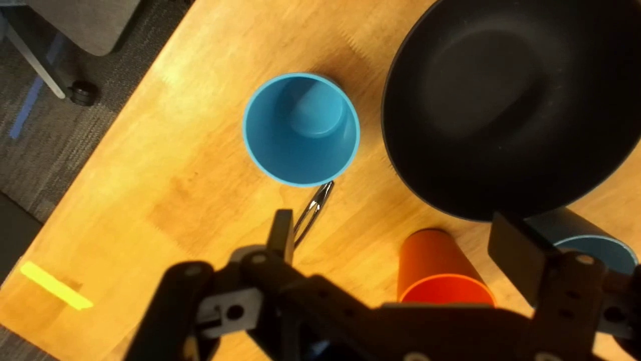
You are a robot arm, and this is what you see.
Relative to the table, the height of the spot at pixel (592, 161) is 0.051 m.
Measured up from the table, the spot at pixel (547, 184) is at 0.045 m.
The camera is 0.313 m above the table.
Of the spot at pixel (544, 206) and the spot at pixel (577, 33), the spot at pixel (577, 33) is lower.
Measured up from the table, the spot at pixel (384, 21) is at 0.000 m.
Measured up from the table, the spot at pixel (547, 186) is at 0.047 m.
